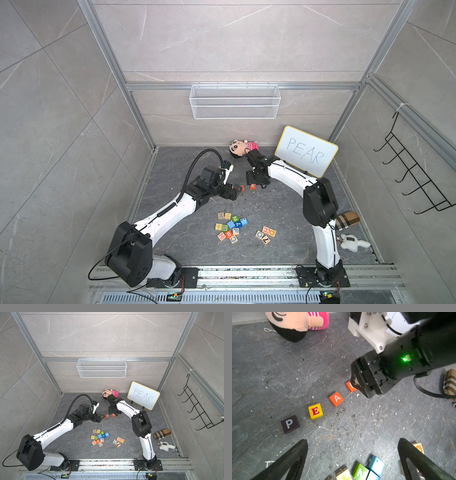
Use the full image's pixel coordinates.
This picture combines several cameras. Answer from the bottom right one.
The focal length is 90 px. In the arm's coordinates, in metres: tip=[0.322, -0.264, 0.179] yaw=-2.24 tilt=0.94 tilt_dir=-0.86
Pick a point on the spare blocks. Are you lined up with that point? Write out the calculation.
Spare blocks: at (361, 472)
Where the gripper would land if it went straight down: (337, 442)
Gap right in the picture ≈ 0.058 m
Gap up in the picture ≈ -0.057 m
Picture right, in the arm's axes = (cos(yaw), sin(yaw)) = (cos(-2.24), sin(-2.24)) = (-0.620, -0.784)
Picture up, in the arm's axes = (-sin(yaw), cos(yaw)) = (0.784, -0.620)
Move = gap right × picture right + gap up × picture up = 0.058 × (-0.620, -0.784) + (-0.057) × (0.784, -0.620) = (-0.081, -0.010) m
Target = tip + move = (0.322, -0.264) + (-0.081, -0.010) = (0.241, -0.274) m
Length of the move = √((-0.081)² + (-0.010)²) = 0.082 m
Lined up (within 0.02 m)? 0.082 ≥ 0.02, so no
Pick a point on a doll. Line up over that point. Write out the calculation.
Doll: at (297, 323)
Where the gripper would land if it went straight down: (337, 442)
Gap right in the picture ≈ -0.137 m
Gap up in the picture ≈ 0.277 m
Picture right, in the arm's axes = (cos(yaw), sin(yaw)) = (cos(-2.24), sin(-2.24)) = (-0.620, -0.784)
Picture up, in the arm's axes = (-sin(yaw), cos(yaw)) = (0.784, -0.620)
Move = gap right × picture right + gap up × picture up = -0.137 × (-0.620, -0.784) + 0.277 × (0.784, -0.620) = (0.302, -0.064) m
Target = tip + move = (0.322, -0.264) + (0.302, -0.064) = (0.624, -0.328) m
Length of the move = √(0.302² + (-0.064)²) = 0.309 m
Lined up to begin with (within 0.02 m)? 0.309 ≥ 0.02, so no
